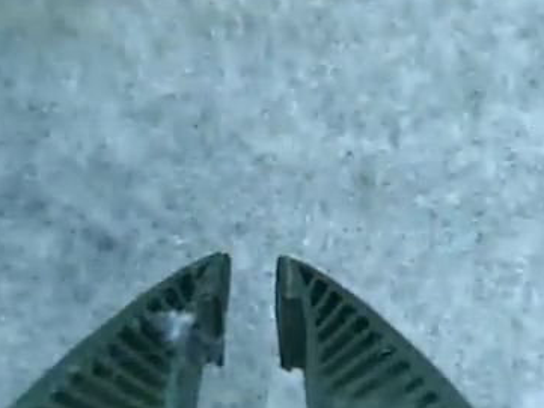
<question>The spot at <454, 136> is how far from the camera?</question>
<answer>13.9 cm.</answer>
<question>The spot at <273, 402> is how far from the camera?</question>
<answer>13.5 cm.</answer>
<question>The spot at <484, 214> is how far from the camera?</question>
<answer>13.8 cm.</answer>
<question>The spot at <442, 166> is how far from the camera?</question>
<answer>13.8 cm.</answer>
